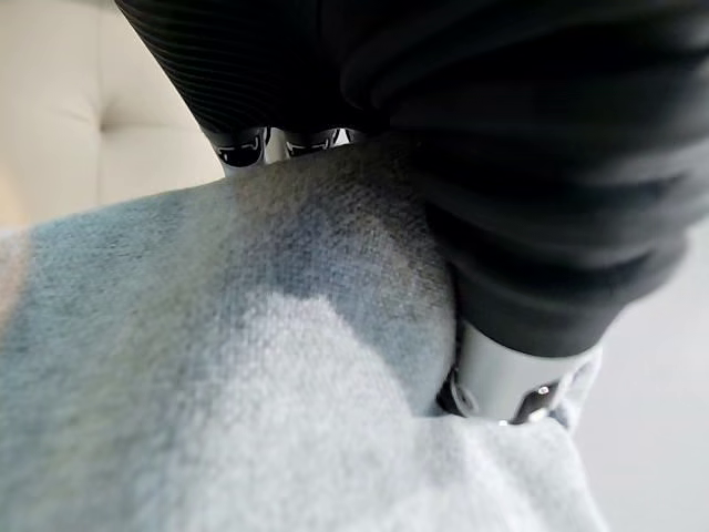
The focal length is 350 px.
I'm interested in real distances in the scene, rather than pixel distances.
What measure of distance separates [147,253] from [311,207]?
0.140 ft

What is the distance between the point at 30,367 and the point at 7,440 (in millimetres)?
15

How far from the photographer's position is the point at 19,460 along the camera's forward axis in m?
0.06

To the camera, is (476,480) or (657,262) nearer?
(657,262)

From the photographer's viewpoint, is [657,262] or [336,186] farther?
[336,186]

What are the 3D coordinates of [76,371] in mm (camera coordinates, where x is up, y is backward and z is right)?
(-18, -71, -59)

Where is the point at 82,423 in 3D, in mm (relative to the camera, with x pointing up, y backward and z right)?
(-25, -62, -50)

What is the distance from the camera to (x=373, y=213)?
0.08m

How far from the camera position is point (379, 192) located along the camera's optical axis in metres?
0.08

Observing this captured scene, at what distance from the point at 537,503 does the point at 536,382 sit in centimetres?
4.0

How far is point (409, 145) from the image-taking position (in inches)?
3.30

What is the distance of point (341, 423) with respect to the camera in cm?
6.6

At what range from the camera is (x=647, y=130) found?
0.04 m

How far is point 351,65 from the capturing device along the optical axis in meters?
0.06

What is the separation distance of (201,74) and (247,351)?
0.228 feet

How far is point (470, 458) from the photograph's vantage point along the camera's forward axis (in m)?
0.08

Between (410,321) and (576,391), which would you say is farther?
(576,391)

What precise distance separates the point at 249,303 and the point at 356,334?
0.88 inches

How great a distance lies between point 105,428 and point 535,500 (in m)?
0.10

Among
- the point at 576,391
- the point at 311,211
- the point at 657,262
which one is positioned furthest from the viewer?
the point at 576,391

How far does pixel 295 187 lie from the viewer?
83 mm

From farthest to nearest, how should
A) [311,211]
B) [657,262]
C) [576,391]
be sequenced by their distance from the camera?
[576,391] > [311,211] > [657,262]

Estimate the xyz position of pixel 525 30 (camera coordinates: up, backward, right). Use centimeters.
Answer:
(3.1, -4.2, 2.0)
